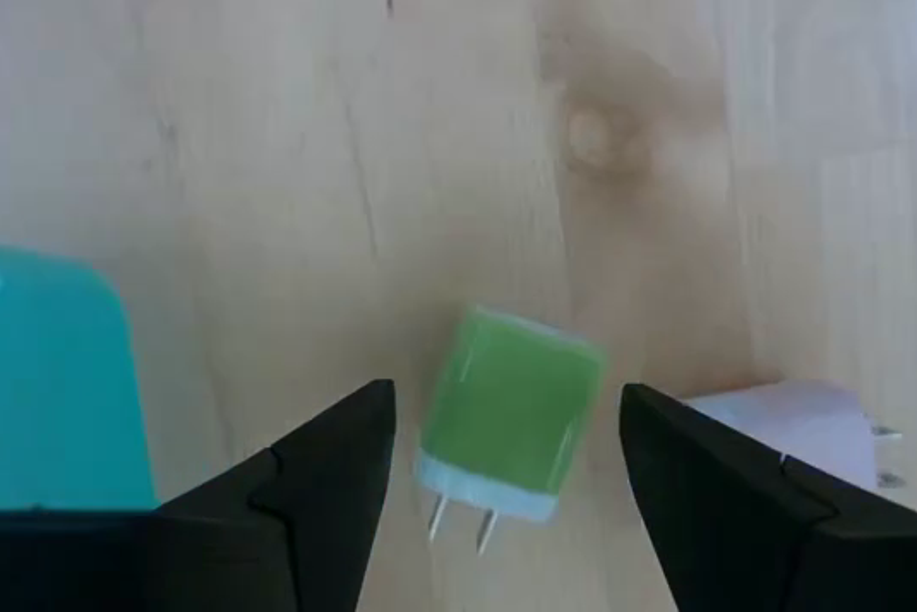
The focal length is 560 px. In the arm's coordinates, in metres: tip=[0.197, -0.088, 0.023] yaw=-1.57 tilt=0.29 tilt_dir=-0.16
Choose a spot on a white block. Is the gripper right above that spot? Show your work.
White block: pixel (792, 422)
Where the gripper would land: (497, 391)
Gap right in the picture ≈ 0.068 m
Gap up in the picture ≈ -0.008 m
Picture right, in the arm's axes = (cos(yaw), sin(yaw)) = (cos(-1.57), sin(-1.57)) = (0.001, -1.000)
Picture up, in the arm's axes = (-sin(yaw), cos(yaw)) = (1.000, 0.001)
Move = gap right × picture right + gap up × picture up = 0.068 × (0.001, -1.000) + (-0.008) × (1.000, 0.001) = (-0.008, -0.068) m
Goal = tip + move = (0.197, -0.088) + (-0.008, -0.068) = (0.189, -0.156) m
Length of the move = √((-0.008)² + (-0.068)²) = 0.068 m
Lined up (within 0.02 m)? 0.068 ≥ 0.02, so no
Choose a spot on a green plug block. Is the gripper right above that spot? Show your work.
Green plug block: pixel (511, 412)
Where the gripper would land: (497, 391)
Gap right in the picture ≈ 0.003 m
Gap up in the picture ≈ -0.005 m
Picture right, in the arm's axes = (cos(yaw), sin(yaw)) = (cos(-1.57), sin(-1.57)) = (0.001, -1.000)
Picture up, in the arm's axes = (-sin(yaw), cos(yaw)) = (1.000, 0.001)
Move = gap right × picture right + gap up × picture up = 0.003 × (0.001, -1.000) + (-0.005) × (1.000, 0.001) = (-0.005, -0.003) m
Goal = tip + move = (0.197, -0.088) + (-0.005, -0.003) = (0.192, -0.091) m
Length of the move = √((-0.005)² + (-0.003)²) = 0.006 m
Lined up (within 0.02 m)? 0.006 < 0.02, so yes
